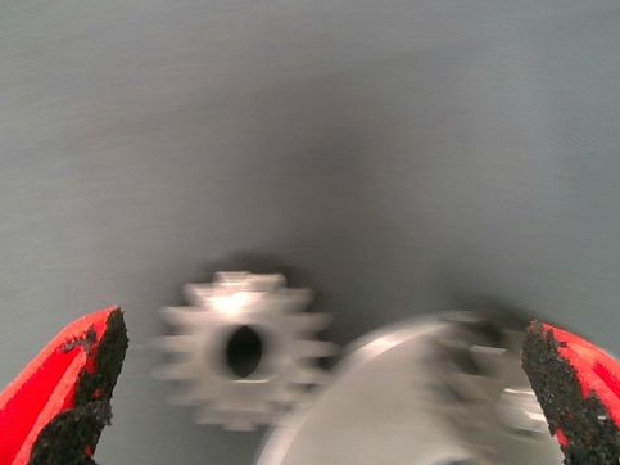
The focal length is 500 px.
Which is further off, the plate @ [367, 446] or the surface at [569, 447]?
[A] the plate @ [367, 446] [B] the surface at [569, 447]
[A]
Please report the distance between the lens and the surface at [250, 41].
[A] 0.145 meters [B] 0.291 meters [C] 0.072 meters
[A]
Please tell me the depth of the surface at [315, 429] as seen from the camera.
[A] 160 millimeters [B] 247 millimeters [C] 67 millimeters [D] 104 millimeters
[A]
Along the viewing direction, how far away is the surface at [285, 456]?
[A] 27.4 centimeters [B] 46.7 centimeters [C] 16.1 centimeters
[C]
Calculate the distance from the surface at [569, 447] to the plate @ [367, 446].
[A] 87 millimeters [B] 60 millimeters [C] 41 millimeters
[A]
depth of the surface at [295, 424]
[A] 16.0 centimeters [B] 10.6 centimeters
[A]
